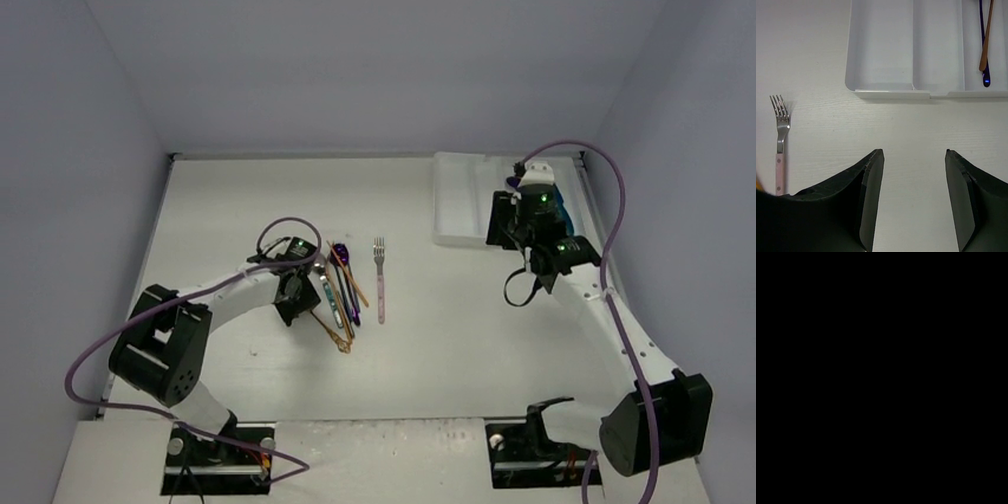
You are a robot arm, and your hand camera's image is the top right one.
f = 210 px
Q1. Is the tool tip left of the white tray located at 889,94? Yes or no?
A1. No.

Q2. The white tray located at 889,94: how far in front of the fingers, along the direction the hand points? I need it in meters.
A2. 0.167 meters along the approach axis.

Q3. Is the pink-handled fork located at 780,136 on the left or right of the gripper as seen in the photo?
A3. Left, judging by the image.

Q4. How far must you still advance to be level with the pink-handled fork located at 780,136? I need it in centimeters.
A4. Something like 13.4 centimeters.

